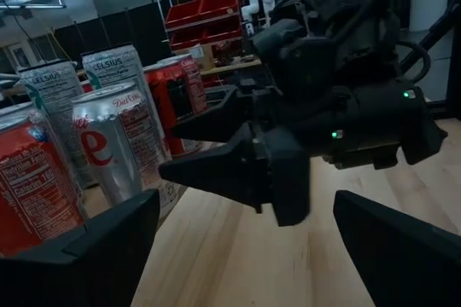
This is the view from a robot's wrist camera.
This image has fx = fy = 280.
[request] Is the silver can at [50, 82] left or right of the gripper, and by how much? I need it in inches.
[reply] left 8.0
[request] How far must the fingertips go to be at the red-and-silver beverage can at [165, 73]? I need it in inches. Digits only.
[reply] 10.8
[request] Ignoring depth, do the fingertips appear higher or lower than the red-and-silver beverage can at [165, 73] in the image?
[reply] lower
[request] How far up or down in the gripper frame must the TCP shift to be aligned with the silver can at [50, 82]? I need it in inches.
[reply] up 1.1
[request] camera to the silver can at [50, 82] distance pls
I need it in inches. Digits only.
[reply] 11.9
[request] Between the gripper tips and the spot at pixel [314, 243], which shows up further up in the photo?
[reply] the gripper tips
